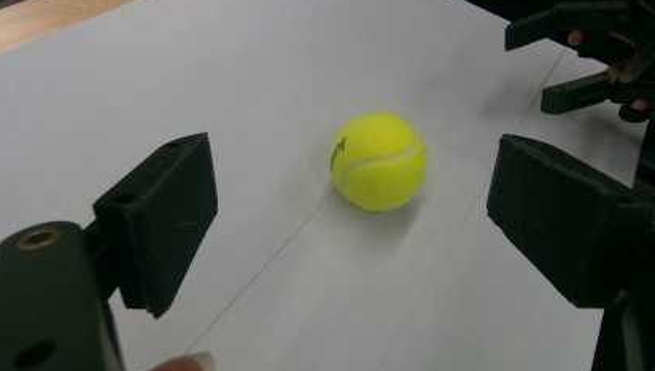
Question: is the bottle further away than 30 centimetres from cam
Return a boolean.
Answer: I can't find the bottle in this picture.

